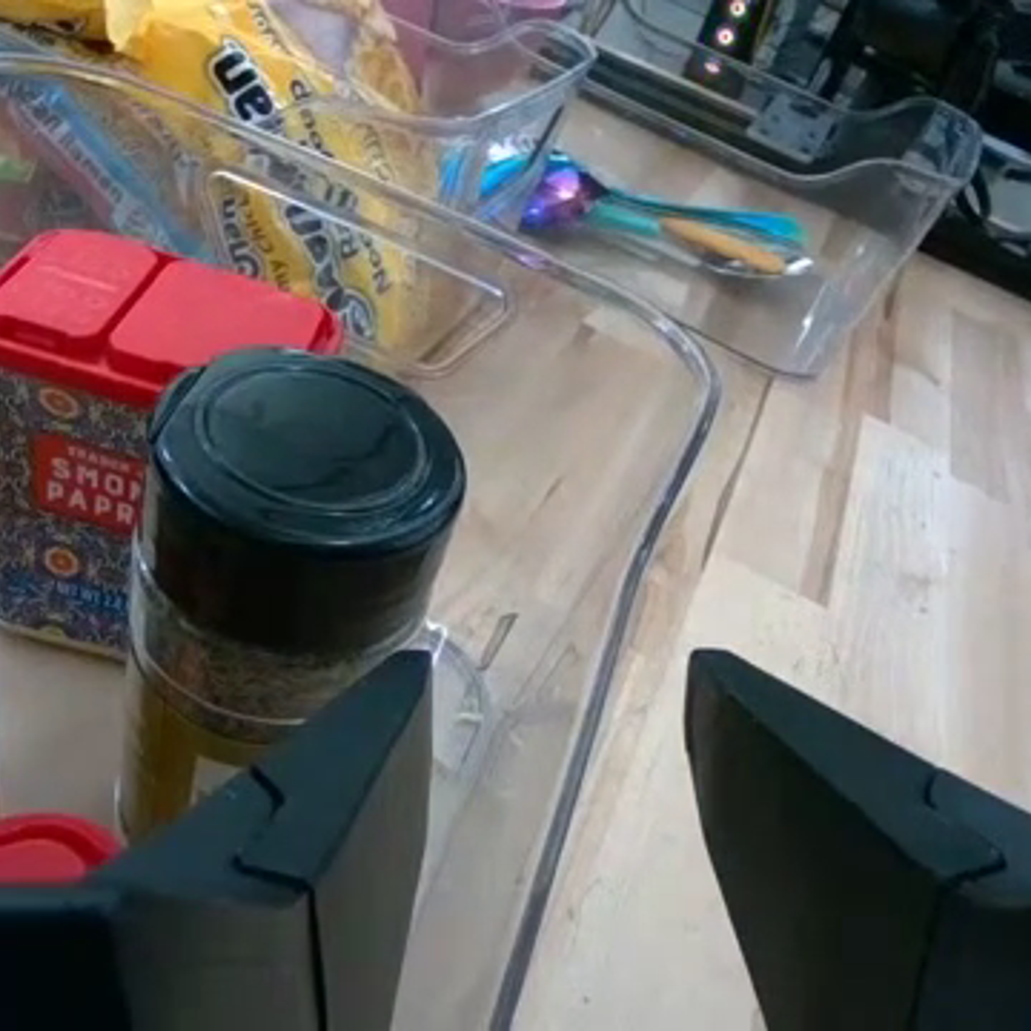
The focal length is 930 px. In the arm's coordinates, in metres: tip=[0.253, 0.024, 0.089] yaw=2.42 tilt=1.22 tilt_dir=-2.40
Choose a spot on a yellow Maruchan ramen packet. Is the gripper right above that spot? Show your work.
Yellow Maruchan ramen packet: at (256, 55)
Going straight down, the gripper lands at: (380, 1025)
Gap right in the picture ≈ -0.077 m
Gap up in the picture ≈ 0.222 m
Picture right, in the arm's axes = (cos(yaw), sin(yaw)) = (cos(2.42), sin(2.42)) = (-0.751, 0.661)
Picture up, in the arm's axes = (-sin(yaw), cos(yaw)) = (-0.661, -0.751)
Move = gap right * picture right + gap up * picture up = -0.077 * (-0.751, 0.661) + 0.222 * (-0.661, -0.751) = (-0.089, -0.218) m
Goal = tip + move = (0.253, 0.024) + (-0.089, -0.218) = (0.164, -0.194) m
Length of the move = sqrt((-0.089)^2 + (-0.218)^2) = 0.235 m
Lined up (within 0.02 m)? 0.235 >= 0.02, so no
